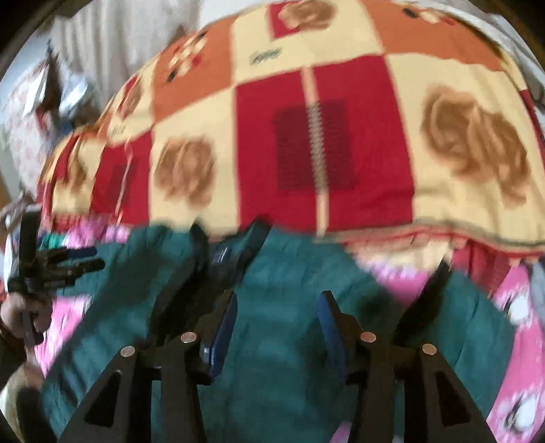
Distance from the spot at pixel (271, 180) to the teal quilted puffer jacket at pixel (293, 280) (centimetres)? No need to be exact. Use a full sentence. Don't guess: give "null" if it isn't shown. In the real scene, the teal quilted puffer jacket at pixel (293, 280) and the spot at pixel (271, 180) are separated by 16 cm, point to point.
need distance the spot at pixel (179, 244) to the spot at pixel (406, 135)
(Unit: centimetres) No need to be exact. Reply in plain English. Straight-line distance, the spot at pixel (179, 244) to the spot at pixel (406, 135): 43 cm.
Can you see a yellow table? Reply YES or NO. NO
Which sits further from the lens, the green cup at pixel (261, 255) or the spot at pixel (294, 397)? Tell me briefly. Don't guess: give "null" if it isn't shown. null
